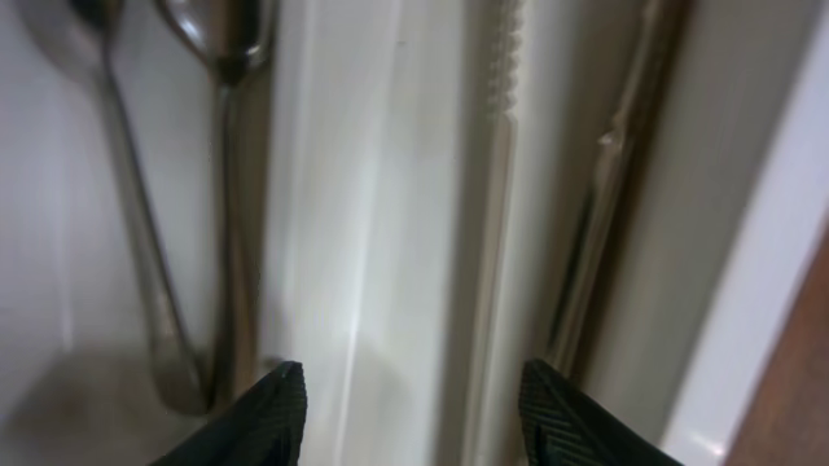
[request] Panning which way, left or right, would be sensible if you want the large spoon at (223, 27) centred in the shot?
[reply] Left.
[request] Suppose someone at the camera is told the shiny metal spoon at (73, 25) is leftward of the large spoon at (223, 27). Were they told the truth?
[reply] Yes.
[request] If the shiny metal spoon at (73, 25) were pushed directly toward the centre of the photo, which way would it move in the image, right or left?
[reply] Right.
